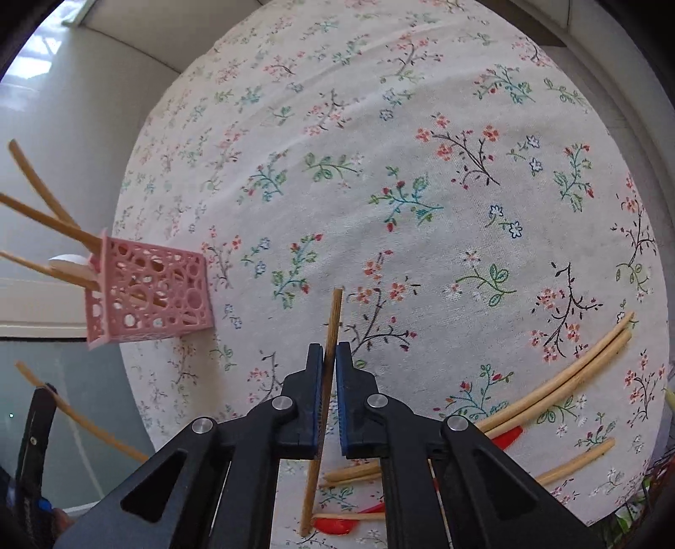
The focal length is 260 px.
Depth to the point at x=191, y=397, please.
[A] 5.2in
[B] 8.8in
B
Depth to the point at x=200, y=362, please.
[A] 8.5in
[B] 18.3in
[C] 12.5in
A
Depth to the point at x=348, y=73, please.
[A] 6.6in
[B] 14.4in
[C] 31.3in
A
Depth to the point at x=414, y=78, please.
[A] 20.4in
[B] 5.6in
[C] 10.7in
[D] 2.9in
B
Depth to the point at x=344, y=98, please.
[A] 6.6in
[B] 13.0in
A
